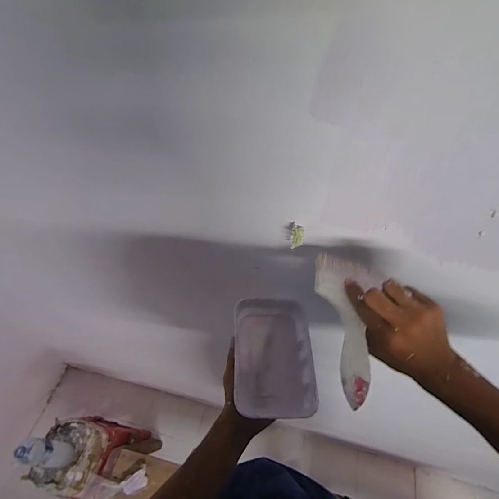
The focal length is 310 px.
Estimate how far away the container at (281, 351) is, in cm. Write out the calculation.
Opposite edges: (275, 299), (275, 419)
Physical size across the line of sight: about 18.6 cm
Apparent size = 419 - 299 = 120 px
Distance from the camera = focal length * physical size / apparent size = 310 * 18.6 / 120 = 48.0 cm
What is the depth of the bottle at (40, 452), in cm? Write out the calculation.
Opposite edges: (14, 450), (75, 455)
Physical size across the line of sight: about 22.0 cm
Apparent size = sqrt((75 - 14)^2 + (455 - 450)^2) = 61 px
Distance from the camera = focal length * physical size / apparent size = 310 * 22.0 / 61 = 111.8 cm
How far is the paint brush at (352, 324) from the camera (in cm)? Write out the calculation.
Opposite edges: (369, 270), (351, 408)
Physical size across the line of sight: about 15.2 cm
Apparent size = sqrt((369 - 351)^2 + (408 - 270)^2) = 139 px
Distance from the camera = focal length * physical size / apparent size = 310 * 15.2 / 139 = 33.9 cm
